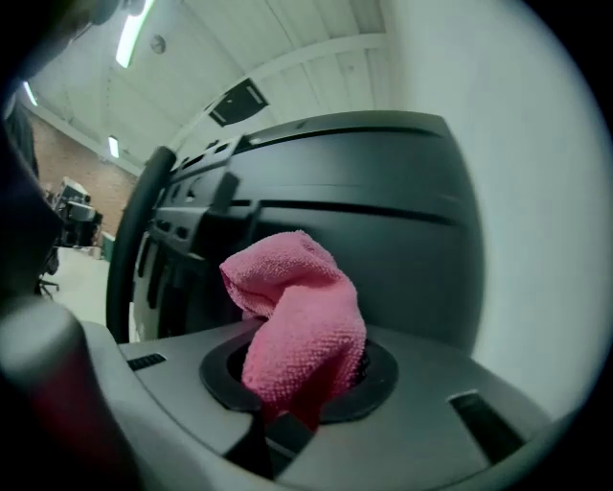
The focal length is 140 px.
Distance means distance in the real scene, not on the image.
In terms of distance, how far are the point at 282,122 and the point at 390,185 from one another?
6.184ft

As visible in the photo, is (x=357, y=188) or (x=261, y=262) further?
(x=357, y=188)

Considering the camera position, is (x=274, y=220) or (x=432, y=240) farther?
(x=274, y=220)

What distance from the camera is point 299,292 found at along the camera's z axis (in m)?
0.074

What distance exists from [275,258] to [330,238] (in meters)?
0.080

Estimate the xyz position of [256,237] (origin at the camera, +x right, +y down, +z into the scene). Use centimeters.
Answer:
(-6.3, -1.0, 17.7)

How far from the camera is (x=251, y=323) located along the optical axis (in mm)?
77

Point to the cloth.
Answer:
(297, 315)

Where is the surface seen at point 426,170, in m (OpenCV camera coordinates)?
(0.138, -0.086, 0.126)

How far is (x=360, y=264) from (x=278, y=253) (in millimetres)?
81

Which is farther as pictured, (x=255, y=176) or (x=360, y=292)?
(x=255, y=176)

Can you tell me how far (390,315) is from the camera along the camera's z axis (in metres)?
0.103

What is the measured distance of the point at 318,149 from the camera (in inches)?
7.72

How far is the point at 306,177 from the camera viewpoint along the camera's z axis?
180 mm

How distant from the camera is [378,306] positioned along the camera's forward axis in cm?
10.8

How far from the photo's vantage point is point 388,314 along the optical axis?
0.104m

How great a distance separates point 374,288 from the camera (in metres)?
0.114

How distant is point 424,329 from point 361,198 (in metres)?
0.135
